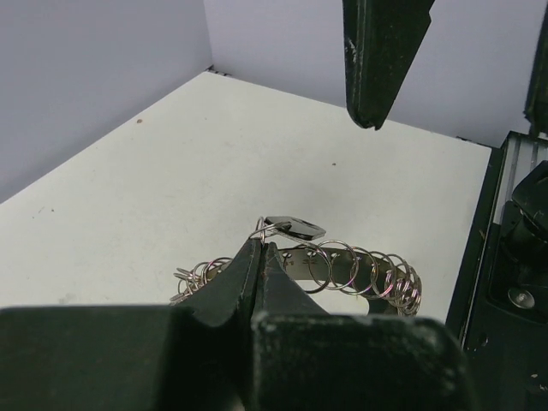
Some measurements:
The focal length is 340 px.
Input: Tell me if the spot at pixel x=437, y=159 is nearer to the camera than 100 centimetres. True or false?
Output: True.
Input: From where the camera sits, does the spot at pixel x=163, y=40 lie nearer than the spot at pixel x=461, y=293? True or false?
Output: False.
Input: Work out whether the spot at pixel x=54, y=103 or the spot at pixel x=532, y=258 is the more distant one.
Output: The spot at pixel x=54, y=103 is further.
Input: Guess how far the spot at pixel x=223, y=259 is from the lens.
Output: Around 47.4 centimetres.
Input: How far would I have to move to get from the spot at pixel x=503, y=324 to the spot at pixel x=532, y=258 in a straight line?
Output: 10.2 centimetres or so.
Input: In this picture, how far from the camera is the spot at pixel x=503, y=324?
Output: Roughly 40.6 centimetres from the viewpoint.
